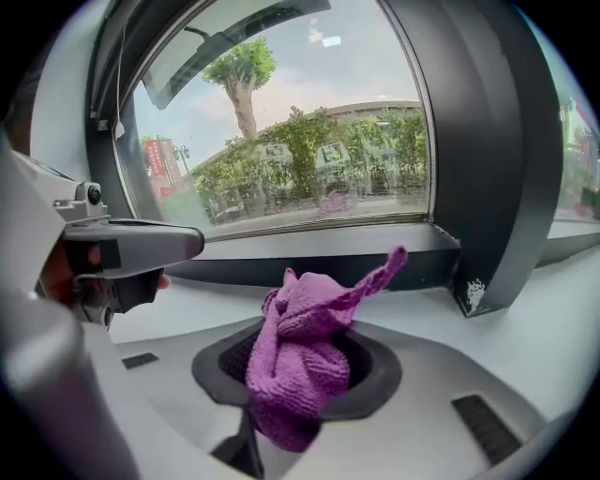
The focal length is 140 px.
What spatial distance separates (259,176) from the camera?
218 mm

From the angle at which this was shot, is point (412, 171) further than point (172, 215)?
No

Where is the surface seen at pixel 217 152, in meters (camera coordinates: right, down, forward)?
(-0.150, -0.167, 0.213)

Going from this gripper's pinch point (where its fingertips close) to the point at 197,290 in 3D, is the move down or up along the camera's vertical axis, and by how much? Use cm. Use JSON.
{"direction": "down", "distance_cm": 3.5}

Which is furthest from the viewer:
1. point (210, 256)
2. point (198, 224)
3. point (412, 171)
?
point (198, 224)

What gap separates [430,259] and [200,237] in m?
0.207

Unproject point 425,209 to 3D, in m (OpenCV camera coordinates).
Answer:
(0.173, -0.047, 0.156)

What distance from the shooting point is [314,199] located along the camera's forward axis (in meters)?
0.211

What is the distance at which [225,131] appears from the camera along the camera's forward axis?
0.628 ft

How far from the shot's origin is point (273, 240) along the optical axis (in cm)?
21.3

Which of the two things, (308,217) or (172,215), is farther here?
(172,215)

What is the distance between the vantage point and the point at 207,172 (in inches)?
9.43

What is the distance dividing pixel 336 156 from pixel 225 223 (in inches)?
9.84

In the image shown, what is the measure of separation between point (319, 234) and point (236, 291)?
0.492 feet

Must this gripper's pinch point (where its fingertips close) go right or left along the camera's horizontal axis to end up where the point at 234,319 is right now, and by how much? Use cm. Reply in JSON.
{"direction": "left", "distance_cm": 7.4}

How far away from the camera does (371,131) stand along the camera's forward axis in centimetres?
14.3

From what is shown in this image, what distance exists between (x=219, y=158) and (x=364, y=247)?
27.9 cm

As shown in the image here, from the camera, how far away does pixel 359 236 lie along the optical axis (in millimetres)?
162

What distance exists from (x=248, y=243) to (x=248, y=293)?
0.269ft

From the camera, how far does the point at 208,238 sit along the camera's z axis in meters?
0.310

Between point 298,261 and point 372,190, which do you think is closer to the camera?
point 298,261

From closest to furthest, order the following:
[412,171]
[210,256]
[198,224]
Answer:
[412,171]
[210,256]
[198,224]

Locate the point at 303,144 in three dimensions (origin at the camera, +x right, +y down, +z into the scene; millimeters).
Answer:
(5, -139, 177)

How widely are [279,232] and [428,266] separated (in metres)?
0.209

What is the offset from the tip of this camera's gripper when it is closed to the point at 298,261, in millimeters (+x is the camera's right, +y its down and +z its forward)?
(5, -34, 49)

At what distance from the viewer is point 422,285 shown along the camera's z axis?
4.90 inches

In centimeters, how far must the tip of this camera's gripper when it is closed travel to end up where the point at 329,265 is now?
6.2
